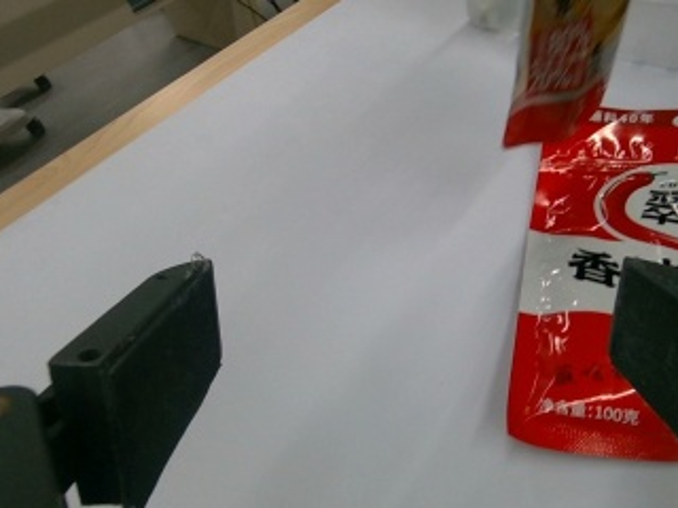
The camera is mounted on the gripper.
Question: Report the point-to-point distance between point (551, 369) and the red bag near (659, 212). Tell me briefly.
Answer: Around 121 millimetres.

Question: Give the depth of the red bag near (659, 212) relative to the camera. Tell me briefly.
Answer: Depth: 245 millimetres.

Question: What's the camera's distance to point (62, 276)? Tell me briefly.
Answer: 318 millimetres from the camera.

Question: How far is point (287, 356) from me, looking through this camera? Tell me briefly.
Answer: The camera is 245 millimetres from point (287, 356).

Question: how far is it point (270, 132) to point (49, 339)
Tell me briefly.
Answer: Estimated: 211 millimetres.

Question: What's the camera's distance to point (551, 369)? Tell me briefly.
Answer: Depth: 200 millimetres.

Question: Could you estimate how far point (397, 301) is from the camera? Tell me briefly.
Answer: I'd estimate 252 millimetres.

